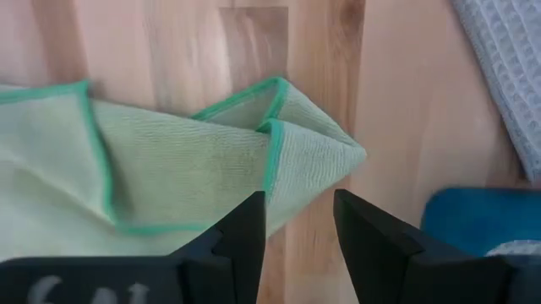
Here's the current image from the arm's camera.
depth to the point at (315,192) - 16.0 cm
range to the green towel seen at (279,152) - 14.8 cm
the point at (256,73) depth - 17.1 cm
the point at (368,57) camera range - 16.3 cm
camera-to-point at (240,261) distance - 6.4 cm
